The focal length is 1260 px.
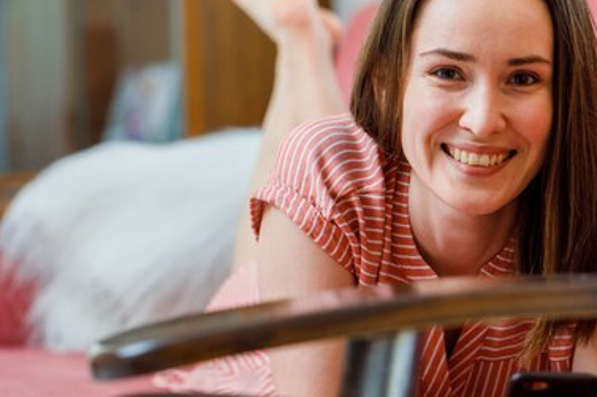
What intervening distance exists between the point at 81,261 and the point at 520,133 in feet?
3.40

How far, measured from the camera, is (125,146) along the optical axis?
6.98 feet

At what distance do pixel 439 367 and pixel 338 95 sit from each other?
616mm

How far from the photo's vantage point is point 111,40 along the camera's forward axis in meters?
3.48

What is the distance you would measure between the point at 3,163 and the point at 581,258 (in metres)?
3.17

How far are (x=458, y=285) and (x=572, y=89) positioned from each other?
0.87 ft

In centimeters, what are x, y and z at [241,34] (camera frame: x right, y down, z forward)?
(-13, -39, 297)

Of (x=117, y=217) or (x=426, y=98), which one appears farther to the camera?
(x=117, y=217)

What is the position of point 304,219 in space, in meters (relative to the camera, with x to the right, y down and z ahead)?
(0.01, 0.02, 1.05)

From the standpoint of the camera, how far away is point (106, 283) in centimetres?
182

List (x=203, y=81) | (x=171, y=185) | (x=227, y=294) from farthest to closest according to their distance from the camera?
(x=203, y=81) → (x=171, y=185) → (x=227, y=294)

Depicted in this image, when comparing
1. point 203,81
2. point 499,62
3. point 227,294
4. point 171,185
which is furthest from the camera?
point 203,81

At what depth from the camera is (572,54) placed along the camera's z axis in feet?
3.24

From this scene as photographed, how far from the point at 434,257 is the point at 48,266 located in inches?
37.7

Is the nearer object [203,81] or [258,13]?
[258,13]

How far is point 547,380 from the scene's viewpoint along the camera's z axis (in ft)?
2.95

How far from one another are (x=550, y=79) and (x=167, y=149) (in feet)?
3.70

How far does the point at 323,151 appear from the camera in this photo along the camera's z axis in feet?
3.59

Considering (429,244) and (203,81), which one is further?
(203,81)

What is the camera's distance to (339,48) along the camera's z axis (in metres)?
2.05

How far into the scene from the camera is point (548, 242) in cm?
105

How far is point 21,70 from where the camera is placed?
12.8 ft

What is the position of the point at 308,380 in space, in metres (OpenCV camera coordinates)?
(0.01, 0.15, 1.01)
